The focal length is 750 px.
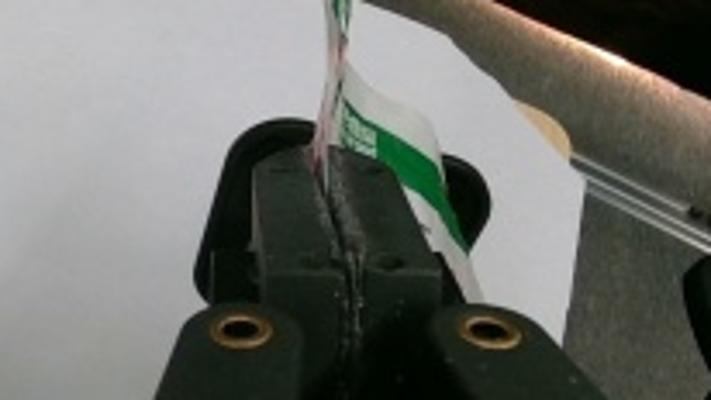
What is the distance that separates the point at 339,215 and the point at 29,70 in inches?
12.97

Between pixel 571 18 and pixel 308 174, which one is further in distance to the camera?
pixel 571 18

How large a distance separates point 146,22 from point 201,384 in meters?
0.389

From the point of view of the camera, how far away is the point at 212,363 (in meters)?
0.067

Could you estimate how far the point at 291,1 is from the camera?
0.468m

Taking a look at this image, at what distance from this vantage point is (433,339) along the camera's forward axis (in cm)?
7.5

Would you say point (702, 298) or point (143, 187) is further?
point (702, 298)

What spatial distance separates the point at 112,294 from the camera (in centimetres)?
32.0

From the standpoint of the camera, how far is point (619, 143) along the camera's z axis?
1499 millimetres

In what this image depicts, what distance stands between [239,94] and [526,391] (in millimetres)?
359

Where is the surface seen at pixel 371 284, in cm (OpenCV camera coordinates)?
(0.1, 0.9, 8.3)

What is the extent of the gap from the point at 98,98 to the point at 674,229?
4.070 feet

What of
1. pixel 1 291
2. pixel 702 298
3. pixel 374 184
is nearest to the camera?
pixel 374 184

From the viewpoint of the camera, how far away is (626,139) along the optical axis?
150.9 centimetres

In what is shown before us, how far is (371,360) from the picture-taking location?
0.085m

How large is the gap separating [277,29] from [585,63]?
1280mm

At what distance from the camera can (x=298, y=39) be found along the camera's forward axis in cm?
44.9

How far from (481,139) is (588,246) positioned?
0.943m

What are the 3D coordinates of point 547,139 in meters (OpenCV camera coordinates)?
(0.114, -0.037, 0.474)

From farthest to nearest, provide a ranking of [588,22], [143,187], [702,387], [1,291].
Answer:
[588,22] > [702,387] > [143,187] > [1,291]

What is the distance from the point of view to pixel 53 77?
375 mm

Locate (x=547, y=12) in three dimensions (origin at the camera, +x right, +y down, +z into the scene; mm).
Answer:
(340, -341, 1393)

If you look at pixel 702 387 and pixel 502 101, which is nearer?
pixel 502 101
